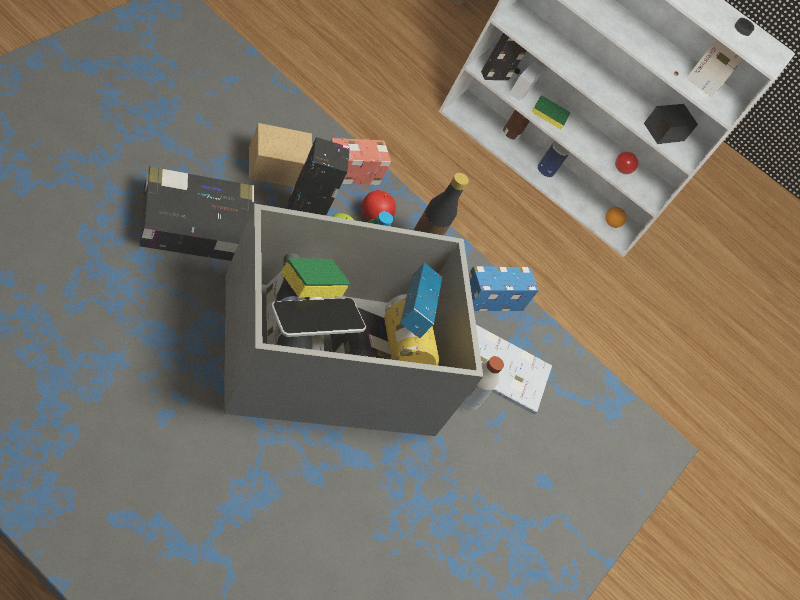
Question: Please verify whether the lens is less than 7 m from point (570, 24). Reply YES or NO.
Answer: YES

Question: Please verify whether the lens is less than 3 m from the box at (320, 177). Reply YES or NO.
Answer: YES

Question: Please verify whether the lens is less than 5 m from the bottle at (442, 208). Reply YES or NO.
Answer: YES

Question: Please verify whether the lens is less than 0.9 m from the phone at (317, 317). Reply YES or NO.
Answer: NO

